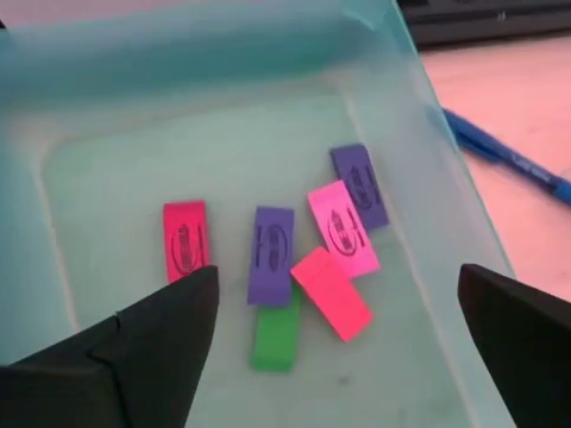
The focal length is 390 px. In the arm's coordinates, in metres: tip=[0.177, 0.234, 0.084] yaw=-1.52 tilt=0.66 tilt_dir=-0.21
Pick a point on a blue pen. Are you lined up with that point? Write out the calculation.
Blue pen: at (474, 138)
Going straight down, the gripper lands at: (293, 303)
Error right in the image ≈ 0.108 m
Error up in the image ≈ 0.099 m
Image right, in the arm's axes = (cos(yaw), sin(yaw)) = (cos(-1.52), sin(-1.52)) = (0.051, -0.999)
Image up, in the arm's axes = (-sin(yaw), cos(yaw)) = (0.999, 0.051)
Move = error right × image right + error up × image up = 0.108 × (0.051, -0.999) + 0.099 × (0.999, 0.051) = (0.104, -0.103) m
Target = tip + move = (0.177, 0.234) + (0.104, -0.103) = (0.281, 0.131) m
Length of the move = √(0.104² + (-0.103)²) = 0.146 m
Lined up (within 0.02 m)? 0.146 ≥ 0.02, so no
